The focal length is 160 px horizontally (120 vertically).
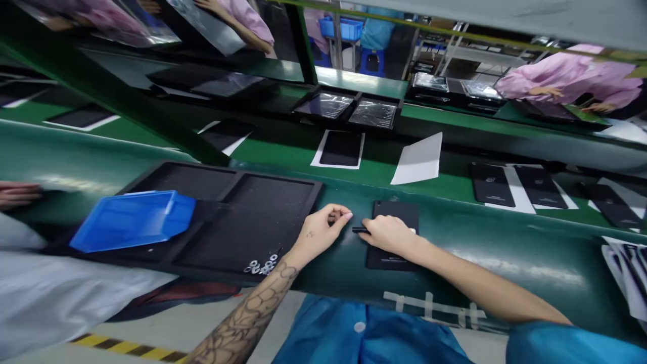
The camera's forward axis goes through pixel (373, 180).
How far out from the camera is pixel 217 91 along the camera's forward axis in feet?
2.08

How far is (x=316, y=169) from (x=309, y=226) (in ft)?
0.86

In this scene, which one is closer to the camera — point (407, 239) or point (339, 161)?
point (407, 239)

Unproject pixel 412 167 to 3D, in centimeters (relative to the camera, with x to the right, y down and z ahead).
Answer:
(11.5, -5.2, 46.4)

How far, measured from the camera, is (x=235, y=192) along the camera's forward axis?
0.42m

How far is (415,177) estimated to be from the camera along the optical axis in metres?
0.43

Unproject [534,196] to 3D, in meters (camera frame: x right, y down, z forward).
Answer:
(0.546, 0.070, 0.536)

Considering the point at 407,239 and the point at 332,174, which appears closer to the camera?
the point at 407,239

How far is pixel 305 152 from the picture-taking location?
54.0 cm

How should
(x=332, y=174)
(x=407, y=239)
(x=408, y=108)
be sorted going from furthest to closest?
(x=408, y=108) → (x=332, y=174) → (x=407, y=239)

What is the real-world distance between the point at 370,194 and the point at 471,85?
0.94 metres

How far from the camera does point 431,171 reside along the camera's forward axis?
0.41m

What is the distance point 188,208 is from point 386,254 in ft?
1.61

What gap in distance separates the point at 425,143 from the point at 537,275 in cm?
55.2

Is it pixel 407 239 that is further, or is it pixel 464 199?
pixel 464 199

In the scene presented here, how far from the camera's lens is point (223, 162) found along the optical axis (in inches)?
17.36

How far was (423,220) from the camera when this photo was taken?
0.42 meters

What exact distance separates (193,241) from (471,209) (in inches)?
27.39

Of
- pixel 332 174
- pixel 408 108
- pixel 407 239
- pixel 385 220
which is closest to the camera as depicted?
pixel 407 239

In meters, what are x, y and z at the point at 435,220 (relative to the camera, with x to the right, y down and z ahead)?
(0.167, 0.143, 0.426)

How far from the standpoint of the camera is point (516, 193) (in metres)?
0.53

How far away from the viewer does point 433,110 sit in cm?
75.9

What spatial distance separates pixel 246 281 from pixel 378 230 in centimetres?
31.0
